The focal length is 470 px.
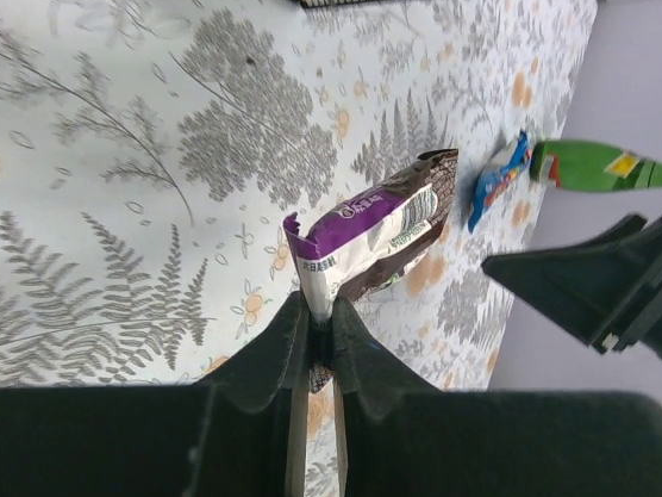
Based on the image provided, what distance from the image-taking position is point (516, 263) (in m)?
0.32

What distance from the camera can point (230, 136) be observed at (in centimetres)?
23.8

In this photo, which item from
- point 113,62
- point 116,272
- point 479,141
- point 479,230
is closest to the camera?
point 113,62

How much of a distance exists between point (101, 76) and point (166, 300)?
0.11m

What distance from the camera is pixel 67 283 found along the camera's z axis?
0.19 m

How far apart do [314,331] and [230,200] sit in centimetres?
13.4

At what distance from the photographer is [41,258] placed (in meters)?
0.18

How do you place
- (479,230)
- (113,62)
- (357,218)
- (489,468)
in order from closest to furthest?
(489,468)
(357,218)
(113,62)
(479,230)

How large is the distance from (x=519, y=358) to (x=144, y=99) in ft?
2.44

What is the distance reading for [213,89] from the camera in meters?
0.22

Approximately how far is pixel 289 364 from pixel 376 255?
0.224ft

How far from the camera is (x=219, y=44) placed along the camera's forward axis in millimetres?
220

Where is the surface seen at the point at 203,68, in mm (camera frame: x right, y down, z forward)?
(-60, -84, 216)

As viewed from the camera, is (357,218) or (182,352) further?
(182,352)

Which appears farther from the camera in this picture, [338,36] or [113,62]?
[338,36]

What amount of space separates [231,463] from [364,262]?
0.327 feet

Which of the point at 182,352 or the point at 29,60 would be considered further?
the point at 182,352

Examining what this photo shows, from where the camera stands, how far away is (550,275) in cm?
31.4

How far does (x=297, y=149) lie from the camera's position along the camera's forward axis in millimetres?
279

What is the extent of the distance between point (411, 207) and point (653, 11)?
0.82 meters

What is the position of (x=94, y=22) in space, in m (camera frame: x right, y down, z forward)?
(-0.090, -0.086, 0.175)

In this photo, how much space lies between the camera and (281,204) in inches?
11.01

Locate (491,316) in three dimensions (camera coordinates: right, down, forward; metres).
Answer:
(0.230, 0.097, 0.672)
